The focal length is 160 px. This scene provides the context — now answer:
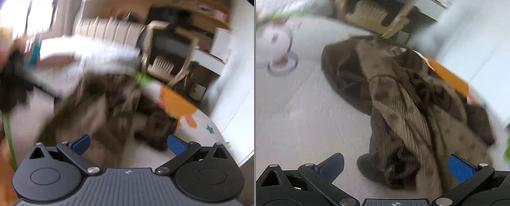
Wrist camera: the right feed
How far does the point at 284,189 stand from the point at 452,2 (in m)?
1.574

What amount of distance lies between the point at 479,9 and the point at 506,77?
0.581 meters

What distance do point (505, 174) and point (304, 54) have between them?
13.11 inches

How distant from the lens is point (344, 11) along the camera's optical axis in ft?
2.841

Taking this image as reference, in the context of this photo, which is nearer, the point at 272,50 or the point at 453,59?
the point at 272,50

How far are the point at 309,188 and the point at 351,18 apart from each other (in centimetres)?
100.0

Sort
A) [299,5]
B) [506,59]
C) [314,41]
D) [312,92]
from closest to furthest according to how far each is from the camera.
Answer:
[312,92] < [314,41] < [299,5] < [506,59]

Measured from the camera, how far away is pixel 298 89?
0.219 metres

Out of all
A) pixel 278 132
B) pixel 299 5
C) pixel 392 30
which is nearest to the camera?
pixel 278 132

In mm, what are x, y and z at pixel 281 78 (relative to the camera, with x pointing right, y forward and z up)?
(-159, 216, 41)

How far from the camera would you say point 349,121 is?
0.218 metres

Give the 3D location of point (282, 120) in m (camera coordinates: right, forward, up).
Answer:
(-0.126, 0.173, -0.019)

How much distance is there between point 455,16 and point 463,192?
141.1cm

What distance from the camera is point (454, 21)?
1104mm

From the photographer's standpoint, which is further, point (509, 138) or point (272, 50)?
point (509, 138)

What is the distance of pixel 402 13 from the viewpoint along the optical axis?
909 mm

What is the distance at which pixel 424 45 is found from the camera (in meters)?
1.451

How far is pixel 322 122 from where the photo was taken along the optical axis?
0.197 metres

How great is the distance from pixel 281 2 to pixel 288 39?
473 mm

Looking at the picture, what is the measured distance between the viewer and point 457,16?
1.080 meters

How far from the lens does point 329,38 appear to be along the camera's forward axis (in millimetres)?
344

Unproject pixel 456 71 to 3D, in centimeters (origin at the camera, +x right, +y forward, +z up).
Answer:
(51.2, 104.9, 23.0)

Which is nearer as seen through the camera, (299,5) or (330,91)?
(330,91)
